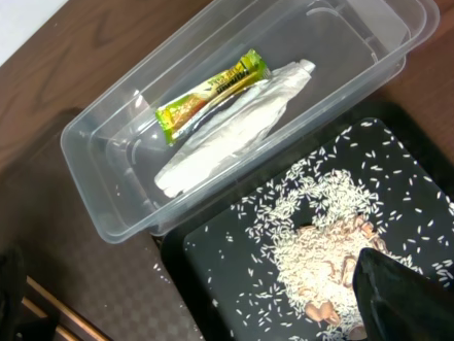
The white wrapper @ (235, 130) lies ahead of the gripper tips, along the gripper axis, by 0.256 m.
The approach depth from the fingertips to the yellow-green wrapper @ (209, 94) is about 0.287 m.
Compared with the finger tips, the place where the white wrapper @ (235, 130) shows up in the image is higher.
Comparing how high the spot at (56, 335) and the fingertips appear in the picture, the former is lower.
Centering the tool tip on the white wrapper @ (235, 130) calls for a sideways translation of 0.050 m to the right.
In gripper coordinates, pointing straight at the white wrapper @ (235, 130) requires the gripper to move down.
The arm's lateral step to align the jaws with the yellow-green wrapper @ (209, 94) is 0.024 m to the right.
